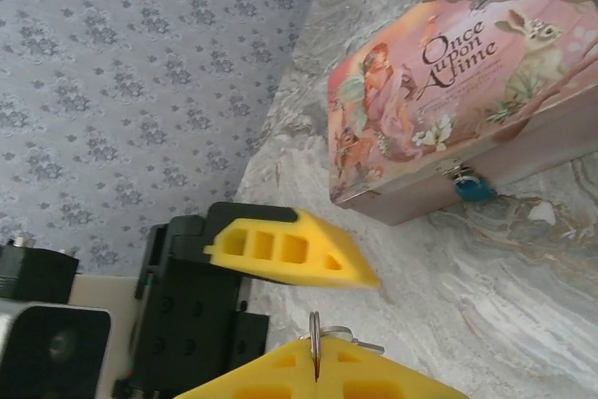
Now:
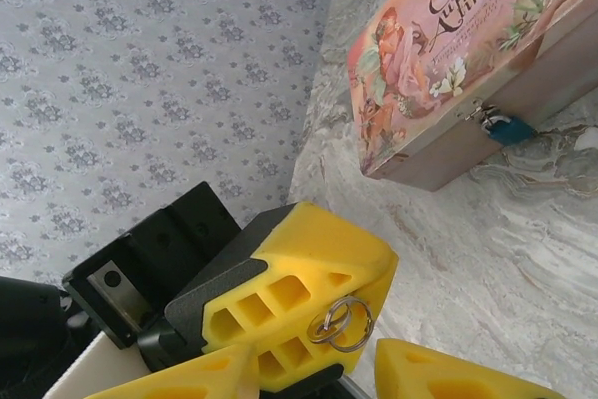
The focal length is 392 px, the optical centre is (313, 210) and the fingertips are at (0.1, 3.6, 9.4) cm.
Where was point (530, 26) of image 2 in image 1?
[519, 107]
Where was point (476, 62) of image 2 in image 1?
[463, 125]
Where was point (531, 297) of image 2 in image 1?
[471, 344]
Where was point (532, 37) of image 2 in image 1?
[519, 118]
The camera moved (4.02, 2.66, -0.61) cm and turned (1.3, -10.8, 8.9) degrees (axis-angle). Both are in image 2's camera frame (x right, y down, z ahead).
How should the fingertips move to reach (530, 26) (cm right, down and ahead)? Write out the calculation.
In image 1: (519, 107)
Lens distortion: small
Corrected for the turn = (519, 107) rotated by (-1.3, 10.8, -8.9) degrees = (601, 64)
Parallax in x = 601 - 530 = 71 px
Pixels from centre = 601 - 313 = 288 px
Depth = (focal length * move right - pixels from centre * move ahead) / parallax = (392 * 4.02 - 288 * (-0.61)) / 71 = (1575.84 - (-175.68)) / 71 = 1751.52 / 71 = 24.7 cm
Right of the camera ~ 13.8 cm
Down from the camera ~ -11.8 cm
From the fingertips = (right, down, depth) - fingertips = (13.8, -11.8, 24.7) - (0.1, 3.6, 9.4) = (13.7, -15.4, 15.3) cm
Is that point where the fingertips would close? no
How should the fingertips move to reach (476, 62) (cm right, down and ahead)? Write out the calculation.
In image 1: (463, 125)
Lens distortion: small
Corrected for the turn = (463, 125) rotated by (-1.3, 10.8, -8.9) degrees = (538, 97)
Parallax in x = 538 - 476 = 62 px
Pixels from centre = 538 - 313 = 225 px
Depth = (focal length * move right - pixels from centre * move ahead) / parallax = (392 * 4.02 - 225 * (-0.61)) / 62 = (1575.84 - (-137.25)) / 62 = 1713.09 / 62 = 27.6 cm
Right of the camera ~ 11.7 cm
Down from the camera ~ -10.6 cm
From the fingertips = (right, down, depth) - fingertips = (11.7, -10.6, 27.6) - (0.1, 3.6, 9.4) = (11.6, -14.2, 18.2) cm
Is that point where the fingertips would close? no
